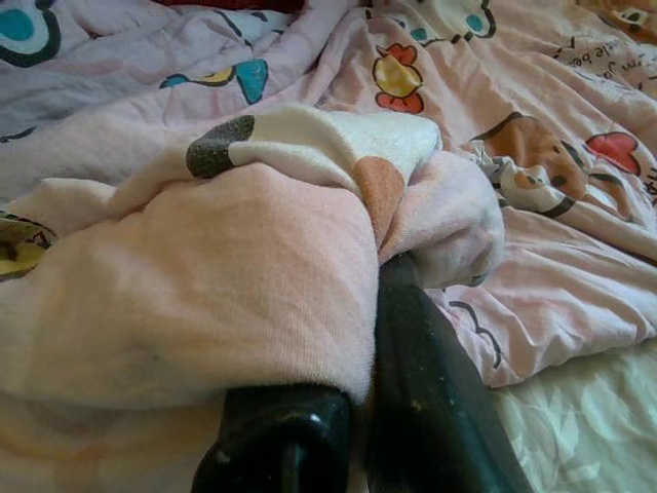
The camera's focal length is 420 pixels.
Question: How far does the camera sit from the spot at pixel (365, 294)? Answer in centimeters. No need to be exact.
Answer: It's 6 cm away.

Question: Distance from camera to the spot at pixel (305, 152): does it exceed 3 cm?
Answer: Yes

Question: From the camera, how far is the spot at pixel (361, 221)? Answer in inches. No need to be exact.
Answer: Roughly 3 in from the viewpoint.

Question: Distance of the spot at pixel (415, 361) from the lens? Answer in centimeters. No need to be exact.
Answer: Depth: 6 cm.

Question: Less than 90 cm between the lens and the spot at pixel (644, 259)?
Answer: Yes

